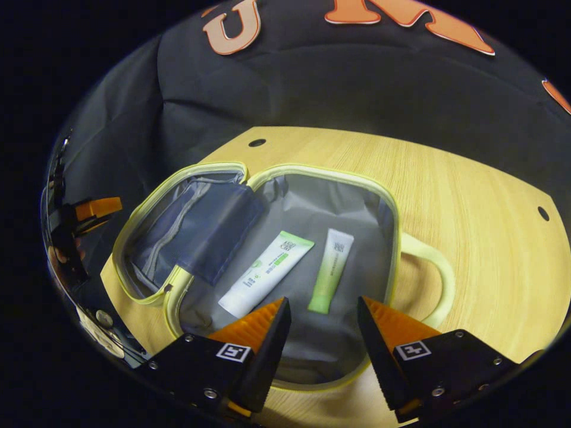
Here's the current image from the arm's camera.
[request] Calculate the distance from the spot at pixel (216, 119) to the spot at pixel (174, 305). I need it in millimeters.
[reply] 743 millimeters
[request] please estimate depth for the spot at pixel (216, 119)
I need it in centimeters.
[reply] 65.0 centimeters
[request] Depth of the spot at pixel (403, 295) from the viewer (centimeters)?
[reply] 17.9 centimeters
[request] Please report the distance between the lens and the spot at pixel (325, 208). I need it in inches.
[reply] 11.4 inches
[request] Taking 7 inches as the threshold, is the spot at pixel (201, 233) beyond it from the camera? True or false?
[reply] True
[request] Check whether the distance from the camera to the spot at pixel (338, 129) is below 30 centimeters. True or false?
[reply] False
